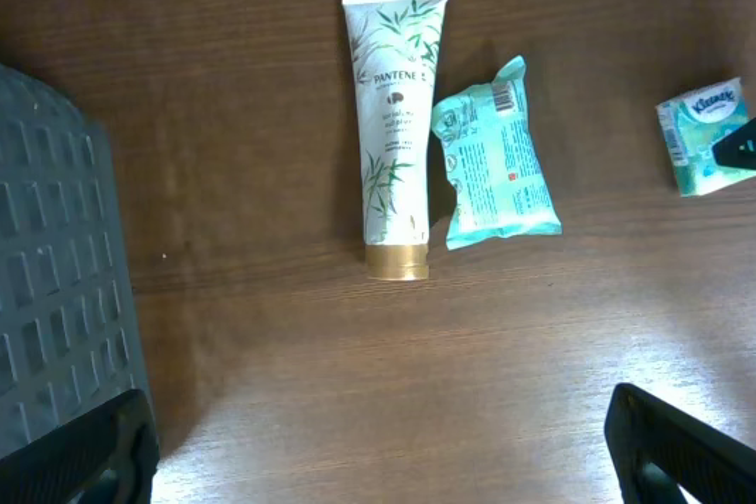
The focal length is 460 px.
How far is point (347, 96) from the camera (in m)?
0.358
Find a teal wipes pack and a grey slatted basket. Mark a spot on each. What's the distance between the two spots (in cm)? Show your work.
Teal wipes pack: at (503, 208), depth ≈ 33.4 cm
Grey slatted basket: at (34, 339), depth ≈ 24.2 cm
Difference in the image plane ≈ 28.3 cm
Depth difference = 33.4 - 24.2 = 9.2 cm
Total distance = √(difference in the image plane² + depth difference²) = √(28.3² + 9.2²) = 29.8 cm
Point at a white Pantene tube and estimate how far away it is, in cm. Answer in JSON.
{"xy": [392, 20], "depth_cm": 32.7}
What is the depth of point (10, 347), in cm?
22.3
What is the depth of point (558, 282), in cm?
38.2
